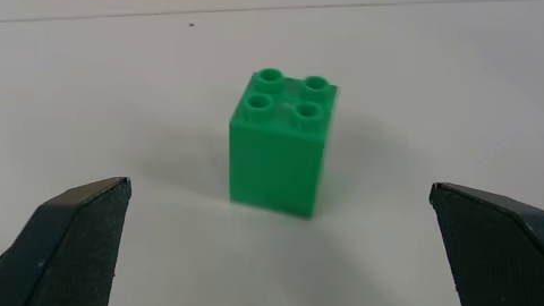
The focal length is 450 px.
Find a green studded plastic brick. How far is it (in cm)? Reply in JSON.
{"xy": [279, 141], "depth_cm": 14.9}
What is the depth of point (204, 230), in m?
0.156
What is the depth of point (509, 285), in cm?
7.3
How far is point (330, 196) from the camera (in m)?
0.169
